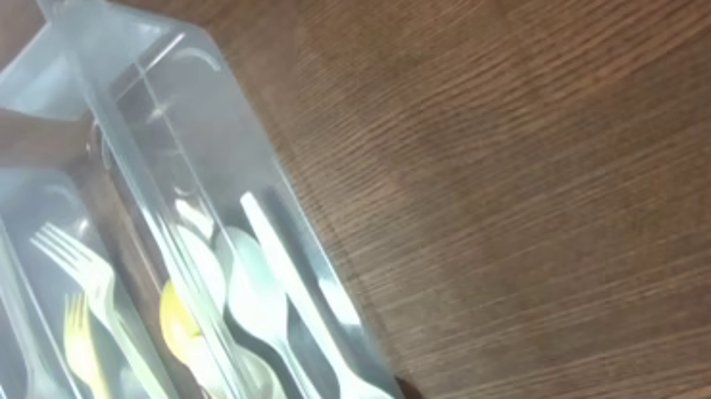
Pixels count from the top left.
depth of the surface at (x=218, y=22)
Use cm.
32.2cm

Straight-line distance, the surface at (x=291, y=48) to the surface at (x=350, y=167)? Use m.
0.064m

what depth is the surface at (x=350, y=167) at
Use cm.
29.1cm

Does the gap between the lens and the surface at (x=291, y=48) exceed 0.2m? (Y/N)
Y

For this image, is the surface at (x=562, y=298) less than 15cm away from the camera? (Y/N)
N

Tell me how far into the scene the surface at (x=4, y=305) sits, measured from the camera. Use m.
0.431m

